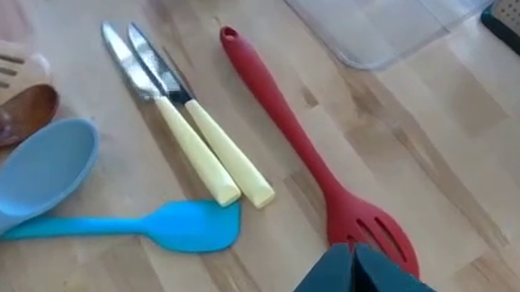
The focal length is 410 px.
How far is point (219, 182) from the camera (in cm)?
30.1
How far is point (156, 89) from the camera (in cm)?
33.9
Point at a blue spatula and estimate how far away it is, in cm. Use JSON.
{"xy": [192, 226], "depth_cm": 29.6}
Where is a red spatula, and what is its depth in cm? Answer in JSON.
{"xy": [359, 223], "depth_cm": 29.7}
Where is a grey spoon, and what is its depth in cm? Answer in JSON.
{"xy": [44, 171], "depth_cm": 29.3}
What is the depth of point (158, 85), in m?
0.340
